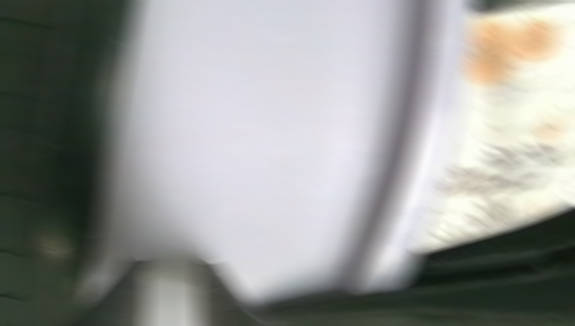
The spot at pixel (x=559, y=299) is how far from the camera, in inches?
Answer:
5.4 inches
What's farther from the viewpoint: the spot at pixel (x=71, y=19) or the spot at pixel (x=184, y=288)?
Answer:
The spot at pixel (x=184, y=288)
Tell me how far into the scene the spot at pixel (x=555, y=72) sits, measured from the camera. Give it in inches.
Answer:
18.7 inches
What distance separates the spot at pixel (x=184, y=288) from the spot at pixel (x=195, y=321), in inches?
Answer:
0.5 inches
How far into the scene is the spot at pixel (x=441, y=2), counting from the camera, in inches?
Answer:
5.4 inches
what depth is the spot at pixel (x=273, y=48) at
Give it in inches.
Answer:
5.2 inches
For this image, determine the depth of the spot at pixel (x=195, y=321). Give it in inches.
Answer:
6.0 inches
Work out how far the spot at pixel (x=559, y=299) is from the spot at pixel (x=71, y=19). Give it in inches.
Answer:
4.8 inches
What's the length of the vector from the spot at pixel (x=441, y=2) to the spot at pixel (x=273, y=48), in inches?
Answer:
1.5 inches
